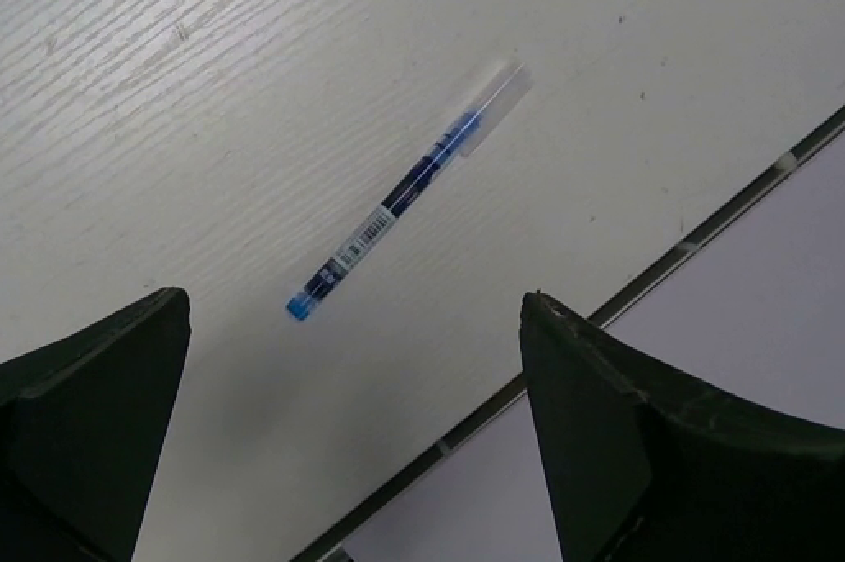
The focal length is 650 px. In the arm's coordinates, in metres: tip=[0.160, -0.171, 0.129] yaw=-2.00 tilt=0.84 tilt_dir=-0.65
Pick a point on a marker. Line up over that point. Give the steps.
Marker: pixel (509, 82)
Where the gripper would land: (297, 251)
Gap right in the picture ~ 0.092 m
Gap up in the picture ~ 0.072 m
Picture right, in the arm's axes = (cos(yaw), sin(yaw)) = (cos(-2.00), sin(-2.00)) = (-0.416, -0.909)
Picture up, in the arm's axes = (-sin(yaw), cos(yaw)) = (0.909, -0.416)
Move = gap right * picture right + gap up * picture up = 0.092 * (-0.416, -0.909) + 0.072 * (0.909, -0.416) = (0.027, -0.114) m
Target = tip + move = (0.160, -0.171) + (0.027, -0.114) = (0.187, -0.285) m
Length of the move = sqrt(0.027**2 + (-0.114)**2) = 0.117 m
Lined up before moving (within 0.02 m)? 0.117 >= 0.02, so no
